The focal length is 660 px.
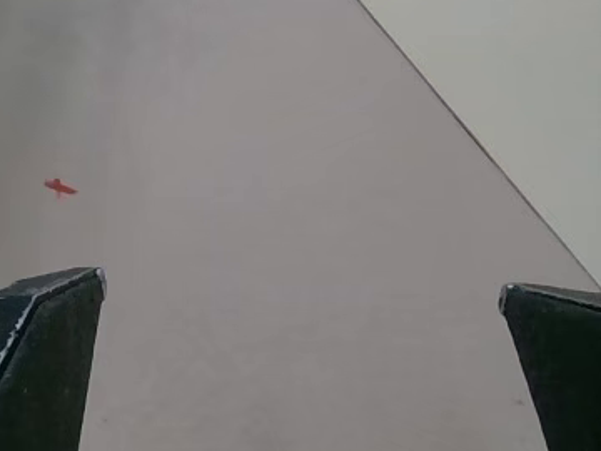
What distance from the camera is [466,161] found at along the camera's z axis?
38.9 cm

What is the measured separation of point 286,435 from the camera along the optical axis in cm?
27.9

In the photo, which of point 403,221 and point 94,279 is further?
point 403,221

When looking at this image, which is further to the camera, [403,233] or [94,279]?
[403,233]

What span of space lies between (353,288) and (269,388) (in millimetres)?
68

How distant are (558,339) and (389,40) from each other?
375 mm

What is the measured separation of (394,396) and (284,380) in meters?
0.050

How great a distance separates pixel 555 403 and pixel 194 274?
24.0 centimetres

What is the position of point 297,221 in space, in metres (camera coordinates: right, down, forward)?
(-0.002, -0.002, 0.342)

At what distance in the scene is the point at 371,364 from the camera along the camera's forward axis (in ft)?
0.995

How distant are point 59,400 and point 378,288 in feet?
0.855

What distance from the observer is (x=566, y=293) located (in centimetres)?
9.1

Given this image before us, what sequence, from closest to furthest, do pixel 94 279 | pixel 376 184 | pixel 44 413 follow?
1. pixel 44 413
2. pixel 94 279
3. pixel 376 184

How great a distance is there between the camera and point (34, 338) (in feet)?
0.228

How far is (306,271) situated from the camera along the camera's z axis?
326mm

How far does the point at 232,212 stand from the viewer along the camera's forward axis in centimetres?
33.7

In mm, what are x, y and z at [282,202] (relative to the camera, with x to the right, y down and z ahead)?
(-10, -12, 346)

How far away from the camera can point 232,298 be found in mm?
310

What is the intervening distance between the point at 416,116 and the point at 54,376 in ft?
1.154

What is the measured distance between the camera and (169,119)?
36.4 cm

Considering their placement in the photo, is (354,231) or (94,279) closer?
(94,279)

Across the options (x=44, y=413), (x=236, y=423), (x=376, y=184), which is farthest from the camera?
(x=376, y=184)

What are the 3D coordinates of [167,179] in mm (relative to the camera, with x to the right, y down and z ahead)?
(-69, -24, 341)
